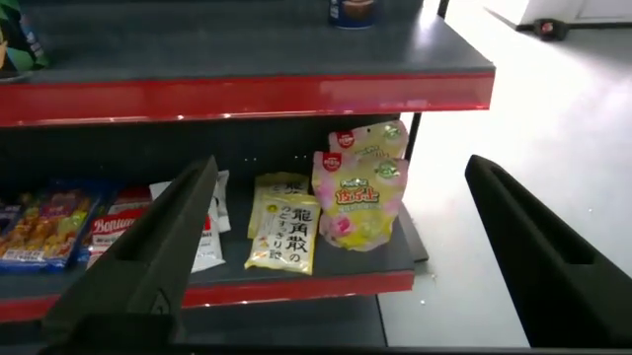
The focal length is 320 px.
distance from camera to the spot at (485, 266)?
around 1.26 meters
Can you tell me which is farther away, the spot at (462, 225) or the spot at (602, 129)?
the spot at (602, 129)
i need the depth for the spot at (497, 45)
around 2.57 meters
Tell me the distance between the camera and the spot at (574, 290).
around 0.07 meters
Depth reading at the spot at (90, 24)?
around 0.47 meters
